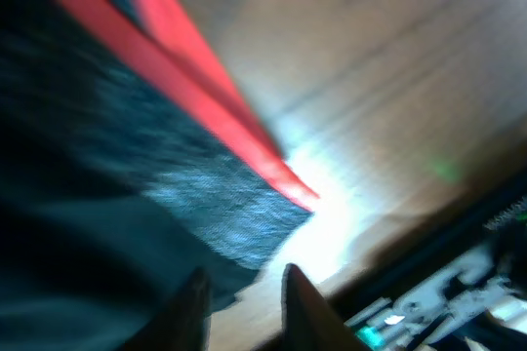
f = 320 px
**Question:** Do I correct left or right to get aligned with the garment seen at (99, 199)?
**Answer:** left

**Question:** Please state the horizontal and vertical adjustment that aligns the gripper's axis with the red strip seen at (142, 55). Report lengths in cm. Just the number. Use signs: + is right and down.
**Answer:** (-4.5, -6.1)

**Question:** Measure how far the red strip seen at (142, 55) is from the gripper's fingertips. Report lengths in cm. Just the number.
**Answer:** 10.6

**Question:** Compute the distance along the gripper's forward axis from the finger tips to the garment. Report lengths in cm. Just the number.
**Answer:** 6.6

